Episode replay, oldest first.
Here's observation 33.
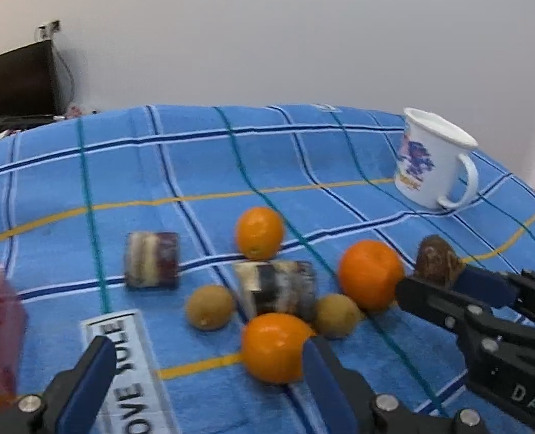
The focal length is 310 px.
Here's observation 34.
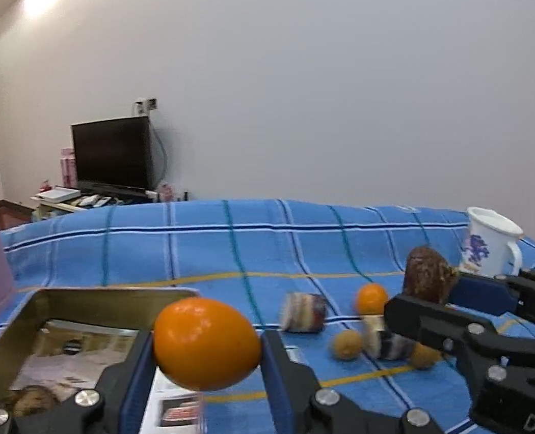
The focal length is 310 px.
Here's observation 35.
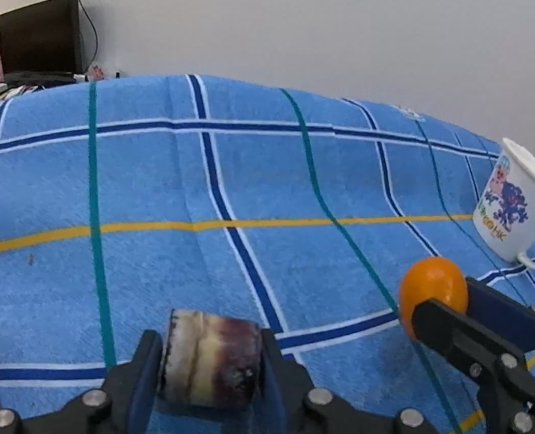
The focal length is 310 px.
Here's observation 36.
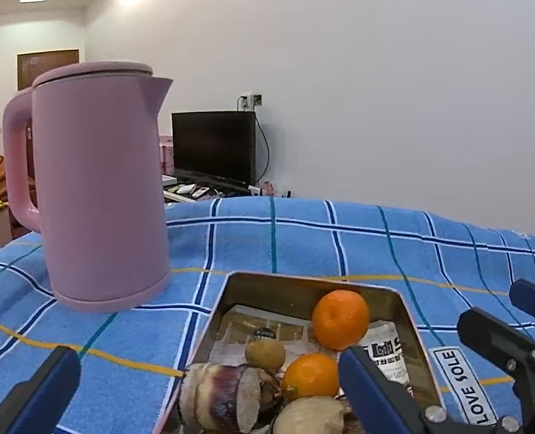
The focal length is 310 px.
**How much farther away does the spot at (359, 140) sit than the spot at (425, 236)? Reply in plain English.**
The camera's distance to the spot at (359, 140) is greater than its distance to the spot at (425, 236) by 108.9 centimeters.

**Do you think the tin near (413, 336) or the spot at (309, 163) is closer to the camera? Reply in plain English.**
Of the tin near (413, 336) and the spot at (309, 163), nearest the camera position is the tin near (413, 336).

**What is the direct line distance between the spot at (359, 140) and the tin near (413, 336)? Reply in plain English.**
The distance of the spot at (359, 140) from the tin near (413, 336) is about 142.0 centimeters.

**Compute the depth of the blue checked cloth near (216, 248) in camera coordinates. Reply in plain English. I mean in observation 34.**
The blue checked cloth near (216, 248) appears at a camera distance of 36.3 centimeters.

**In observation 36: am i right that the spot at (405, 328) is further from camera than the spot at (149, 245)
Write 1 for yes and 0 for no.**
0

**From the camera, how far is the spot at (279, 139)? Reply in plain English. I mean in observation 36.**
Measured from the camera, the spot at (279, 139) is 178.0 centimeters away.

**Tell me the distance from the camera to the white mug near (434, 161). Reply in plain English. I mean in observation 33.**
The picture puts the white mug near (434, 161) at a depth of 31.1 centimeters.

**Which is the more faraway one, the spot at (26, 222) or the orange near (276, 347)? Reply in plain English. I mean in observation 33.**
Between the spot at (26, 222) and the orange near (276, 347), the one lying at greater depth is the spot at (26, 222).

